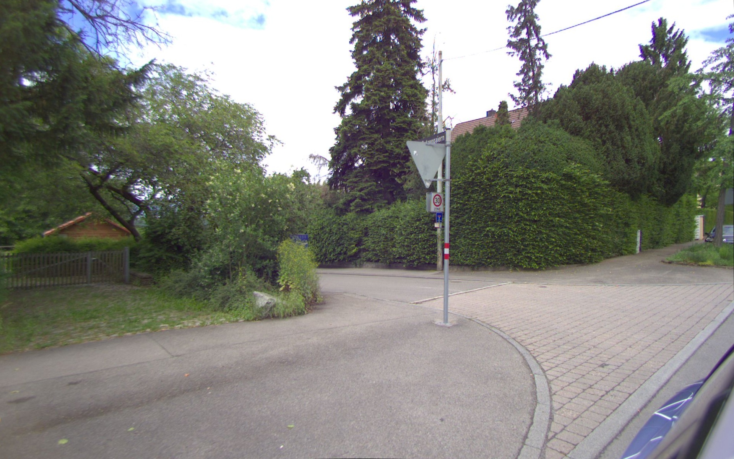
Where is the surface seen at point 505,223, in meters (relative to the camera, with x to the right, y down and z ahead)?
(5.61, -0.08, 14.84)

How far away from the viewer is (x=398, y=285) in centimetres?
1295

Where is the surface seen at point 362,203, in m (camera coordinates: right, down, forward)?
(0.02, -1.18, 21.22)

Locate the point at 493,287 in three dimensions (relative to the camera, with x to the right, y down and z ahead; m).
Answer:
(3.90, 1.79, 11.27)

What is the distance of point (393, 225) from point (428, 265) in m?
2.67

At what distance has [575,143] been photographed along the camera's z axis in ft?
48.5

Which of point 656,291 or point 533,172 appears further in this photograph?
point 533,172

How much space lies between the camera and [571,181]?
14.4m

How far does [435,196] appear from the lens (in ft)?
54.2

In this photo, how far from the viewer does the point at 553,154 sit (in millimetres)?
14381

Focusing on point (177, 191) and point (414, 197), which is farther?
point (414, 197)

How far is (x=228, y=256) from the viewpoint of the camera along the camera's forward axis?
878 cm

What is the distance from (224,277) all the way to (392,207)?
12774mm

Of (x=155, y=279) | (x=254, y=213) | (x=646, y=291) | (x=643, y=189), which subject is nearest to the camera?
(x=254, y=213)

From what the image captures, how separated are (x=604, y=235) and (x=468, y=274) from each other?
5.83 meters

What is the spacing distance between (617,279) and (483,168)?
5.93 meters

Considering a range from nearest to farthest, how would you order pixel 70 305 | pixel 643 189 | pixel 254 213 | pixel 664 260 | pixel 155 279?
pixel 254 213 < pixel 70 305 < pixel 155 279 < pixel 664 260 < pixel 643 189

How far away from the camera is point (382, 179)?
2267 cm

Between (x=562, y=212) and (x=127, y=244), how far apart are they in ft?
57.6

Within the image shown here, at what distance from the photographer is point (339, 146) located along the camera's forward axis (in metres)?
22.8

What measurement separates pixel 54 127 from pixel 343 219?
17.4 metres

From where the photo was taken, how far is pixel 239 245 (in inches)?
295

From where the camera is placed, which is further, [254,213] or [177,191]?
[177,191]
